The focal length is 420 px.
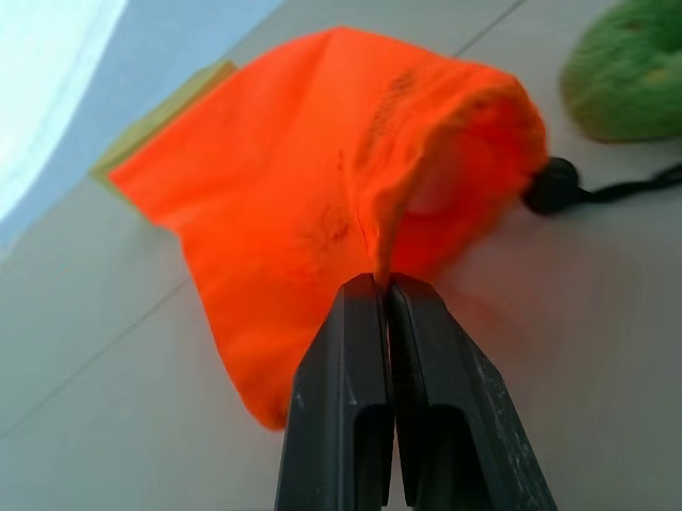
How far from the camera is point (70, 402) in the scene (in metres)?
0.224

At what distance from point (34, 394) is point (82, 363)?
0.137 ft

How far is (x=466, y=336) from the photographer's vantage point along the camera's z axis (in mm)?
73

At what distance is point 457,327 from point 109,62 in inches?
28.82

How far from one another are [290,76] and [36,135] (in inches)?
24.09

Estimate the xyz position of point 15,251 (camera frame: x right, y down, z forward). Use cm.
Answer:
(-36.2, -0.5, 46.1)

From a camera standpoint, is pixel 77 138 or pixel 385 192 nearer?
pixel 385 192

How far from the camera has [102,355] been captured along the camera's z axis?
0.763ft

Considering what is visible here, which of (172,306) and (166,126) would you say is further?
(166,126)

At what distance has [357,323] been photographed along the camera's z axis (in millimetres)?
74

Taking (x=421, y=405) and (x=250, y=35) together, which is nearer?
(x=421, y=405)

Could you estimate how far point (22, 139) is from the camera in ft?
2.032

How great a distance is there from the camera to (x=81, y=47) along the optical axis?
0.608 meters

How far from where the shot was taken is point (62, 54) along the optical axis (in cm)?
60.2

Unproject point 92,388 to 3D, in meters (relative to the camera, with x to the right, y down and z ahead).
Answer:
(-0.132, 0.070, 0.221)

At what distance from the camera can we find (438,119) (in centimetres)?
8.8

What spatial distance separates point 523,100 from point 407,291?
51mm

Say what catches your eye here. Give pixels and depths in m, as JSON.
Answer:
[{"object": "pouch", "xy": [319, 202], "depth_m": 0.153}]
